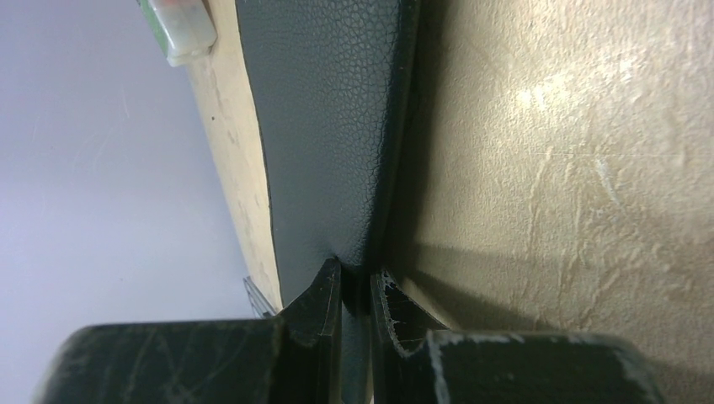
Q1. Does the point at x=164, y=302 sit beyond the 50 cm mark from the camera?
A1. Yes.

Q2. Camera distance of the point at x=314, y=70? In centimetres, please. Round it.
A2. 13 cm.

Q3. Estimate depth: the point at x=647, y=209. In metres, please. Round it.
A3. 0.07 m.

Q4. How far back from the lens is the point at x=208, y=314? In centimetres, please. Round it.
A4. 75 cm.

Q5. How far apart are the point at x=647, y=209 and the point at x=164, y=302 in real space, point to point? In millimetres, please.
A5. 796 mm.

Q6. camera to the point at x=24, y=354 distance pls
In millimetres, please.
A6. 607 mm.

